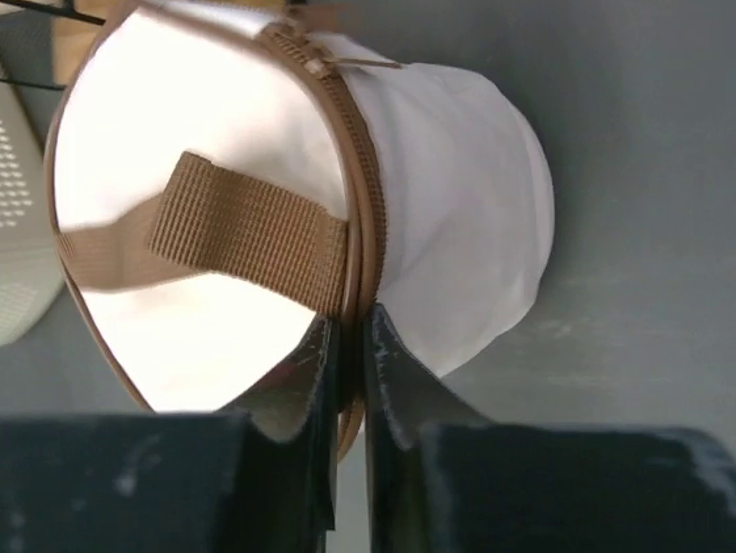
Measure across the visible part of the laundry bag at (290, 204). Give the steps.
Physical size ≈ 22.6 cm
Endpoints: (50, 204), (551, 204)
Size in pixels = 551 - 50 = 501 px
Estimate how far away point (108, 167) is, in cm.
17.6
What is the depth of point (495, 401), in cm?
30.5
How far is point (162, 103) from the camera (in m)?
0.157
